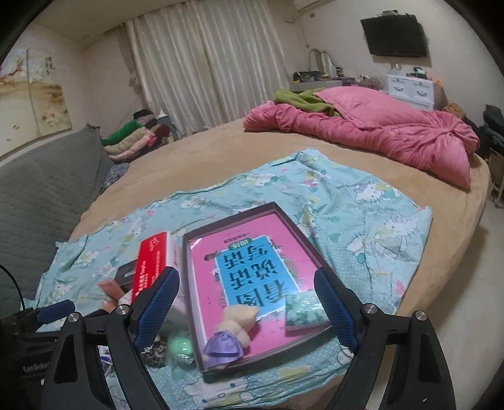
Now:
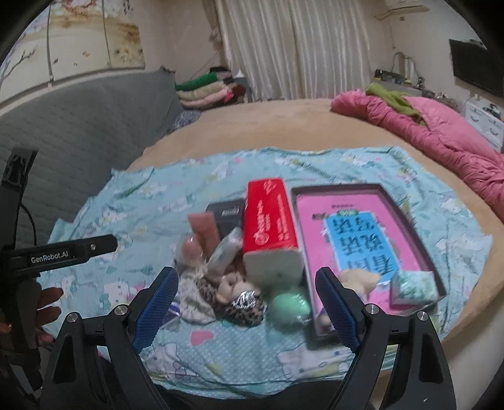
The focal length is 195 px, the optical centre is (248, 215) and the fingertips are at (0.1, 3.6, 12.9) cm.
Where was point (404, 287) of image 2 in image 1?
[292, 313]
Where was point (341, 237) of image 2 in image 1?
[231, 272]
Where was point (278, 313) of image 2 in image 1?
[171, 354]
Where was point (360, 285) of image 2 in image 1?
[234, 322]
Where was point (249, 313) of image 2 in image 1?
[153, 357]
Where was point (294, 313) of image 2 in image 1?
[180, 354]
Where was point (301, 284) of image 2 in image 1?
[186, 327]
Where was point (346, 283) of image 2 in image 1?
[222, 321]
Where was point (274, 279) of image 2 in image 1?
[168, 326]
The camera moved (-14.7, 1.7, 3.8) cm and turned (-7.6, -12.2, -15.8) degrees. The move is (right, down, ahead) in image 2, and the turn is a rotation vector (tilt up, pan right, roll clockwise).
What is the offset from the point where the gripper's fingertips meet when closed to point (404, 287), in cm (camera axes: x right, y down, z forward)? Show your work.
Match in image 1: (292, 313)
Lens distortion: too large to triangulate
Depth ≈ 19.5 cm
Right of the camera ≈ 22.1 cm
Down from the camera ≈ 10.1 cm
From the fingertips = (right, down, depth) − fingertips = (22.1, 10.1, 19.5) − (0.1, 3.6, 12.9) = (22.0, 6.5, 6.6) cm
Between the fingers? no
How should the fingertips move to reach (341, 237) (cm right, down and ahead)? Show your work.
Match in image 1: (231, 272)
Lens distortion: too large to triangulate
Depth ≈ 32.5 cm
Right of the camera ≈ 17.0 cm
Down from the camera ≈ 3.9 cm
From the fingertips = (right, down, depth) − fingertips = (17.0, 3.9, 32.5) − (0.1, 3.6, 12.9) = (16.9, 0.3, 19.6) cm
Between the fingers? no
